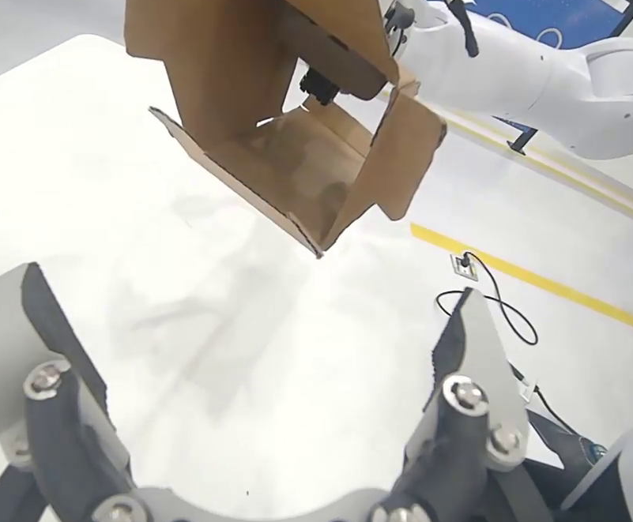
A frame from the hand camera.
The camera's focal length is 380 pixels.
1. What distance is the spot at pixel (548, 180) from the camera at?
The depth is 313.5 centimeters.
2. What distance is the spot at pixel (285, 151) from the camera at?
The depth is 23.6 centimeters.
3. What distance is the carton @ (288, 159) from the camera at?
The depth is 23.1 centimeters.
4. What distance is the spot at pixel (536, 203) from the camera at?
The depth is 269.9 centimeters.
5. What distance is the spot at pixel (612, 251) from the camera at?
The depth is 266.8 centimeters.
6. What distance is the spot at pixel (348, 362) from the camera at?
The depth is 37.5 centimeters.
